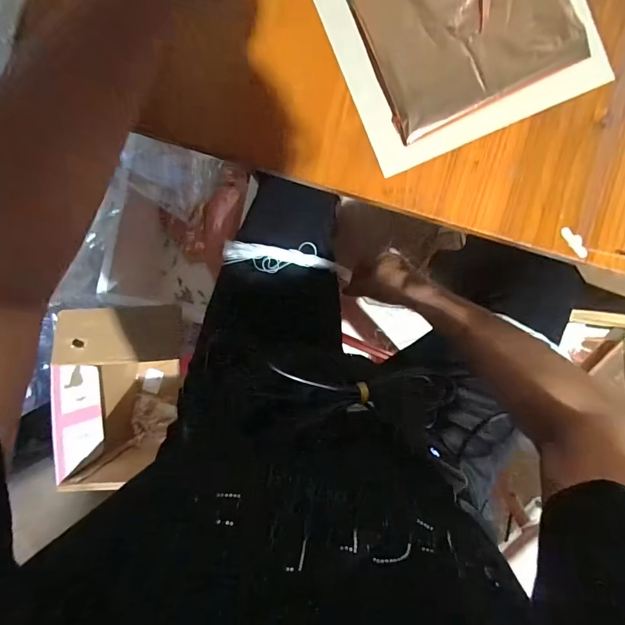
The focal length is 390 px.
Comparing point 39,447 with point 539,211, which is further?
point 39,447

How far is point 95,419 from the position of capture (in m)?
0.83

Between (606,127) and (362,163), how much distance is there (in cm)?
19.3

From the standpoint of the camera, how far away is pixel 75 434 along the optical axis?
778mm

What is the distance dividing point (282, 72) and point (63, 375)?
70.8cm

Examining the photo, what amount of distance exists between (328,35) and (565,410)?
13.34 inches

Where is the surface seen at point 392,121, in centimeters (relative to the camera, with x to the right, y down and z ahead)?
(6.3, -15.1, 31.0)

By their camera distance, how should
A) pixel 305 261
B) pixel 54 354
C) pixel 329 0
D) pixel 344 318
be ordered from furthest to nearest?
pixel 344 318, pixel 54 354, pixel 305 261, pixel 329 0

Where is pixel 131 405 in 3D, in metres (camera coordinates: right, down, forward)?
(-0.468, 0.242, 1.014)

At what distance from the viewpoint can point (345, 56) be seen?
30.9 centimetres

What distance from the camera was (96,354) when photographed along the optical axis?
75.2 centimetres

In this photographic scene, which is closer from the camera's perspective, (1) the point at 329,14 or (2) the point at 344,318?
(1) the point at 329,14

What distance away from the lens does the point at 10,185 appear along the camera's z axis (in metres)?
0.21

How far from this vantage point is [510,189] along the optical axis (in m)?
0.31

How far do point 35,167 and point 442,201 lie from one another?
0.28 metres

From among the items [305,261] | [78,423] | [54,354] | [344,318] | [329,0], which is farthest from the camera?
[344,318]

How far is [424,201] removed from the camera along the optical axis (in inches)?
12.41

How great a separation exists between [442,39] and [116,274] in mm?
745

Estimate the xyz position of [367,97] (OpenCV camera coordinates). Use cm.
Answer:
(4.4, -17.0, 31.1)

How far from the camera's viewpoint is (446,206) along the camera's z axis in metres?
0.32

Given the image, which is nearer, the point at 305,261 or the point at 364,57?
the point at 364,57

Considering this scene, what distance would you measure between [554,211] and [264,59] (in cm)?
25.7

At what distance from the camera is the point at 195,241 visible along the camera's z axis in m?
1.00
